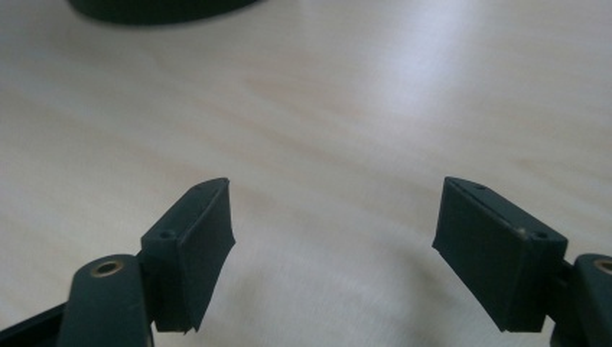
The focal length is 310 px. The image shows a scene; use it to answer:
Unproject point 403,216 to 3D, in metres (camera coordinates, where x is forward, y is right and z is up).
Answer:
(0.146, 0.045, -0.020)

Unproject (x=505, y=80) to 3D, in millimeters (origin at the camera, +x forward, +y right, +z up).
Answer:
(203, 130, 61)

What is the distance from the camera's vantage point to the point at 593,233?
136 millimetres

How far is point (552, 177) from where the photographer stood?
0.155 m

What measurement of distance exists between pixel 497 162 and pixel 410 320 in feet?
0.316

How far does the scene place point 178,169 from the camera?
0.550 feet

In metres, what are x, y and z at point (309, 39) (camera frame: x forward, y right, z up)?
(0.241, 0.003, 0.103)

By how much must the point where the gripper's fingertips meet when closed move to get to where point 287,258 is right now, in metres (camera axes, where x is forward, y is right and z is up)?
(0.023, -0.016, -0.030)

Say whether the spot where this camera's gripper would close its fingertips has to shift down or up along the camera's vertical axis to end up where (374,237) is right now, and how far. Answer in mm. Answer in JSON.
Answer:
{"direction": "down", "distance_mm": 22}

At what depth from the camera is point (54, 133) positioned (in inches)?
7.40

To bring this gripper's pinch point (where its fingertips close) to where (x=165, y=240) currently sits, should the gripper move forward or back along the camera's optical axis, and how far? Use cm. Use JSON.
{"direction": "back", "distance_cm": 4.7}

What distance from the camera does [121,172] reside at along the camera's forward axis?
0.550 feet

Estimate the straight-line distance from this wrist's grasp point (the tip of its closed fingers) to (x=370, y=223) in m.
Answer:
0.041

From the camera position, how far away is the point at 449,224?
94 mm

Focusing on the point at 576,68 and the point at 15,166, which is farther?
the point at 576,68

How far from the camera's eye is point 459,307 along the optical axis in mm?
121

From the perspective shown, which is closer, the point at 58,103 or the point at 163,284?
the point at 163,284

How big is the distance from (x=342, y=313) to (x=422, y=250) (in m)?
0.044

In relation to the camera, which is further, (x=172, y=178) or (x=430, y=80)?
(x=430, y=80)

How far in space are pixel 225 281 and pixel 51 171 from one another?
12.2 cm

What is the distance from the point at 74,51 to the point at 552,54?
0.355 m

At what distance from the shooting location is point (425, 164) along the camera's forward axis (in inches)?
6.44

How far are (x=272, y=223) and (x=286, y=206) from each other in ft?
0.037

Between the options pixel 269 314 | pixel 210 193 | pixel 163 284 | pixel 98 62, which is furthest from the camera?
pixel 98 62

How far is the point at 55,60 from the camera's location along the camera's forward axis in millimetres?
237

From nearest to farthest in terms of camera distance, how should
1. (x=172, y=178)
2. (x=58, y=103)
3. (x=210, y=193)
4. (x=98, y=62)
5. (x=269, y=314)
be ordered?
(x=210, y=193) → (x=269, y=314) → (x=172, y=178) → (x=58, y=103) → (x=98, y=62)

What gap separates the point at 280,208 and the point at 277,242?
1.7 centimetres
